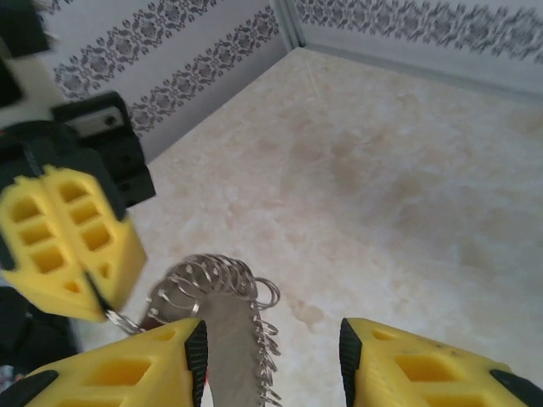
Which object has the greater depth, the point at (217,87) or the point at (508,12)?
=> the point at (217,87)
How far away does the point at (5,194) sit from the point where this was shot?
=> roughly 0.136 m
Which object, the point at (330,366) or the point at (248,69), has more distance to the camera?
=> the point at (248,69)
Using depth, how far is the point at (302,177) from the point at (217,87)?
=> roughly 0.397 m
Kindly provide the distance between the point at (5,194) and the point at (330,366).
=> roughly 0.336 m
